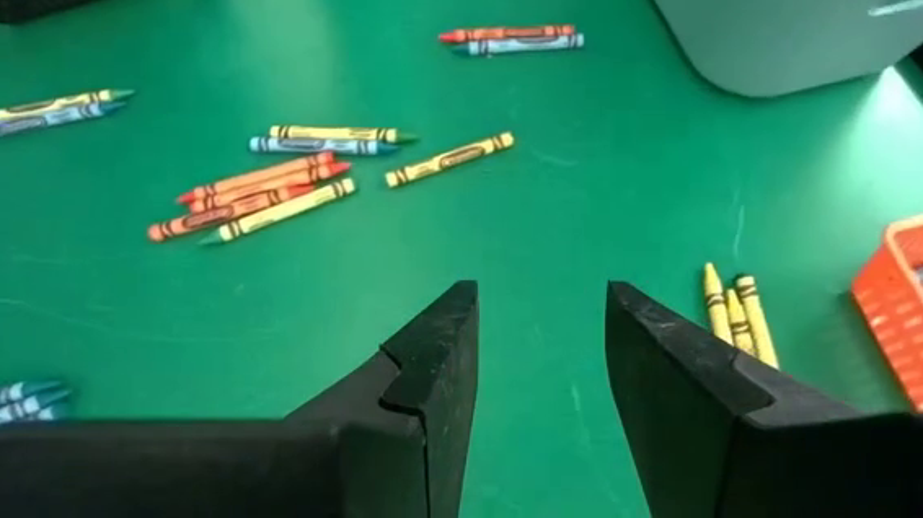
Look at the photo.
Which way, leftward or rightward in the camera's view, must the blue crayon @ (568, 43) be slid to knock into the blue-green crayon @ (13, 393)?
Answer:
leftward
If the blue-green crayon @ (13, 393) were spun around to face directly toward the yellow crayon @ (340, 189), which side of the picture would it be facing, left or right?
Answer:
right
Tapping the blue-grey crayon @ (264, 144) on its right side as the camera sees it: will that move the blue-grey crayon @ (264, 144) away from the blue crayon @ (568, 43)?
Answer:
yes
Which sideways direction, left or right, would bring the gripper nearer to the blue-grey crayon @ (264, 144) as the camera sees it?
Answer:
left
